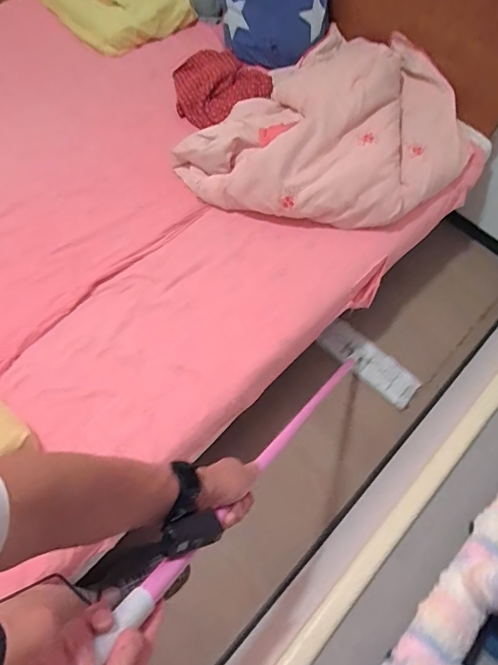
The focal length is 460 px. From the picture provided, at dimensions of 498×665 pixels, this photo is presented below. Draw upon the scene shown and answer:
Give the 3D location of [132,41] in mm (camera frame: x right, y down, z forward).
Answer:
(-380, -951, 1511)

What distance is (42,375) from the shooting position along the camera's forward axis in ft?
3.29

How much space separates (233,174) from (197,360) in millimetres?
506

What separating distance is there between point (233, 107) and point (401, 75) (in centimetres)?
49.0

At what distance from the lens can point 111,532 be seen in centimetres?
42.1

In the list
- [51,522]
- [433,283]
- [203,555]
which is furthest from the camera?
[433,283]

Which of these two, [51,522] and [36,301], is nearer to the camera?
[51,522]

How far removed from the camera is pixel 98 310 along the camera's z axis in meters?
1.08

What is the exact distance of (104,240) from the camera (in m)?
1.19

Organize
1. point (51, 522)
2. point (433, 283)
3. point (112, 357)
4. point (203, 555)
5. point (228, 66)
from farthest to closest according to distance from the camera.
point (433, 283) > point (228, 66) > point (203, 555) > point (112, 357) > point (51, 522)

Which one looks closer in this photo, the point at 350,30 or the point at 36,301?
the point at 36,301

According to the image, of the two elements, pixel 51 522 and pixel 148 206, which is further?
pixel 148 206

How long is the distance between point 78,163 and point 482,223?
1367mm

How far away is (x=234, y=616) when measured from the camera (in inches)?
43.51

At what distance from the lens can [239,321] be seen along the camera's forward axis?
1.12 metres

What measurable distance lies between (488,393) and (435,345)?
0.80 metres

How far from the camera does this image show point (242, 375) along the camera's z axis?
1.04 m

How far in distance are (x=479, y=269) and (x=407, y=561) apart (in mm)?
1281

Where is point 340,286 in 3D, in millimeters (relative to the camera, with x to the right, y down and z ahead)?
(228, -115, 1147)

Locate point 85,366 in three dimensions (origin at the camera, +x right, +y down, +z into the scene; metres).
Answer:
(-0.356, 0.074, 1.005)

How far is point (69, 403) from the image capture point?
971 millimetres

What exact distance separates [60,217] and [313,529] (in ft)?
3.36

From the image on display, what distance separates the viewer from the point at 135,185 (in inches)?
49.25
